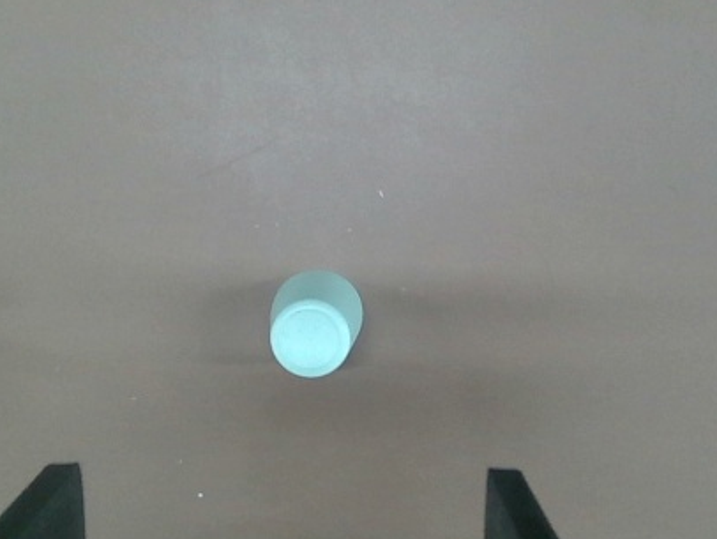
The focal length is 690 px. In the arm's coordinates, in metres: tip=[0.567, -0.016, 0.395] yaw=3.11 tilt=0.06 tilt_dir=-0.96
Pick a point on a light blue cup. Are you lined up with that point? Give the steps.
Light blue cup: at (318, 308)
Going straight down, the gripper lands at: (336, 278)
Offset right in the image ≈ -0.011 m
Offset up in the image ≈ -0.012 m
Image right, in the arm's axes = (cos(yaw), sin(yaw)) = (cos(3.11), sin(3.11)) = (-1.000, 0.032)
Image up, in the arm's axes = (-sin(yaw), cos(yaw)) = (-0.032, -1.000)
Move = offset right × image right + offset up × image up = -0.011 × (-1.000, 0.032) + (-0.012) × (-0.032, -1.000) = (0.011, 0.012) m
Goal = tip + move = (0.567, -0.016) + (0.011, 0.012) = (0.578, -0.004) m
Length of the move = √(0.011² + 0.012²) = 0.016 m
Lined up (within 0.02 m)? 0.016 < 0.02, so yes
